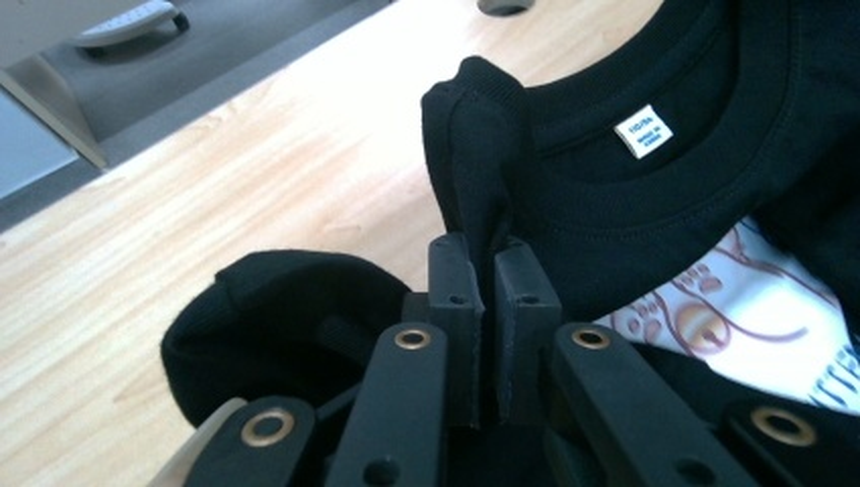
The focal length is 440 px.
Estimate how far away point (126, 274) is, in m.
0.272
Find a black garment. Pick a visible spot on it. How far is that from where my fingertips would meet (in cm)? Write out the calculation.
Where the fingertips would meet: pixel (468, 272), depth ~ 11.4 cm
Black garment: pixel (741, 67), depth ~ 14.4 cm
Forward = object depth - fingertip depth = 14.4 - 11.4 = 3.0 cm
Right of the fingertips ~ 9.3 cm
Down from the fingertips ~ -6.5 cm
Total distance = sqrt(forward**2 + right**2 + down**2) = sqrt(3.0**2 + 9.3**2 + (-6.5)**2) = 11.7 cm
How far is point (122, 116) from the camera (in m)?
1.384
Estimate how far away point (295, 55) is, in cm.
142.3
